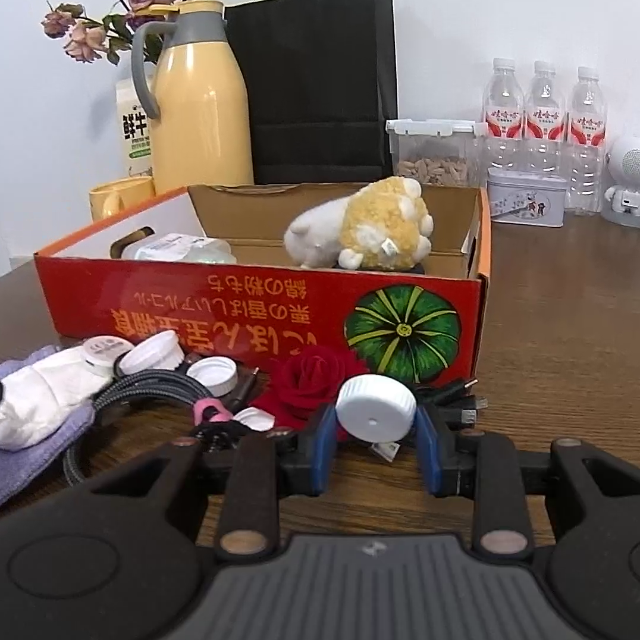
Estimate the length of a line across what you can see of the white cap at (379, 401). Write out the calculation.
Physical span ≈ 2.4 cm
Edge pixels: (357, 438), (394, 379)
Span in pixels = √((394 − 357)² + (438 − 379)²) = 70 px
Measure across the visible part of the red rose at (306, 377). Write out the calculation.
Physical span ≈ 4.6 cm
Edge pixels: (266, 412), (339, 349)
Span in pixels = √((339 − 266)² + (412 − 349)²) = 96 px
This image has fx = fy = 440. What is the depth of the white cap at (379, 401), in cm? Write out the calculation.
Depth = focal length × physical span / span in pixels = 440 × 2.4 / 70 = 15.1 cm
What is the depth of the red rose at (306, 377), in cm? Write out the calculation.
Depth = focal length × physical span / span in pixels = 440 × 4.6 / 96 = 21.1 cm
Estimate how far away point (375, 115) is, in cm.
55.0
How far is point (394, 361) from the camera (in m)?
0.229
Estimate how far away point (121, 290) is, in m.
0.252
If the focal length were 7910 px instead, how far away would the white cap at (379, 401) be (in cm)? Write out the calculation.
Depth = focal length × physical span / span in pixels = 7910 × 2.4 / 70 = 271.2 cm
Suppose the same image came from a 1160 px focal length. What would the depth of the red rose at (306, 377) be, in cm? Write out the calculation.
Depth = focal length × physical span / span in pixels = 1160 × 4.6 / 96 = 55.6 cm
